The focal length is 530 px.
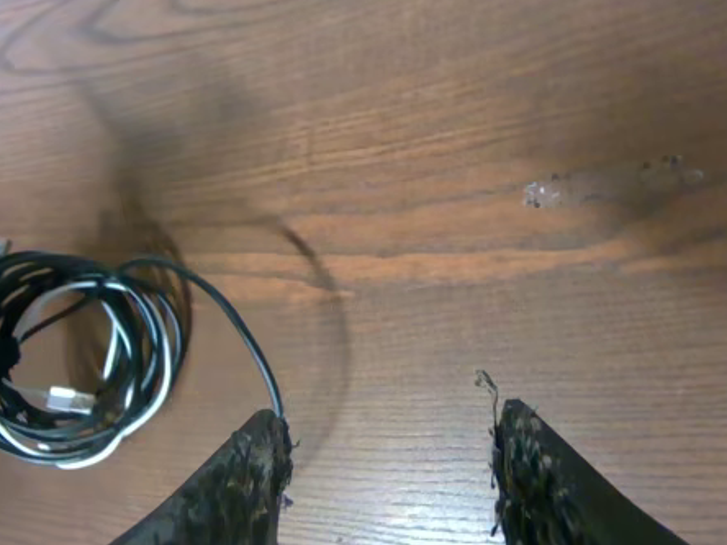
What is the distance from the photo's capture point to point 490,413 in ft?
0.861

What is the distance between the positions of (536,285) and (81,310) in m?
0.316

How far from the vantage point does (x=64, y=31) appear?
0.457 m

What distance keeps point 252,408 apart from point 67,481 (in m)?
0.155

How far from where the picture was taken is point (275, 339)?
0.318m

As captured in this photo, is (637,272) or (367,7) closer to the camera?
(637,272)

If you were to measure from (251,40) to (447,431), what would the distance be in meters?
0.289

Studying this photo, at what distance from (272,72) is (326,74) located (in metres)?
0.042

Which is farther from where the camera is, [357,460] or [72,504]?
[72,504]

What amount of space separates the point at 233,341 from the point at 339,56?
7.55 inches

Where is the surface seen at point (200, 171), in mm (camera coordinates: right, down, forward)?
(-111, -70, 366)

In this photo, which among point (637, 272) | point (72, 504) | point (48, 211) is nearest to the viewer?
point (637, 272)

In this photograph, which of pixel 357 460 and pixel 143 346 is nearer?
pixel 357 460

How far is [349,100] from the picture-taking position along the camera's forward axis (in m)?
0.328

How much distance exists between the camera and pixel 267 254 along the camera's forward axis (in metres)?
0.332

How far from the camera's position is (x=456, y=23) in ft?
1.011

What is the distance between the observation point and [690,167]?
9.64 inches

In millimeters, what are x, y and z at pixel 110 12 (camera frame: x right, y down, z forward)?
(-209, -215, 437)

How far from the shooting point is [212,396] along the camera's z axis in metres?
0.329

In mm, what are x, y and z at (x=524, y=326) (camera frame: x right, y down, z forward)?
(80, 27, 263)

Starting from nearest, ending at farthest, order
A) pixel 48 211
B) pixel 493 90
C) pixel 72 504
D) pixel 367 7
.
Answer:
pixel 493 90, pixel 367 7, pixel 72 504, pixel 48 211

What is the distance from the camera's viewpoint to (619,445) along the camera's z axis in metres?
0.237

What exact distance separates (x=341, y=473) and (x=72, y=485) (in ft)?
0.660
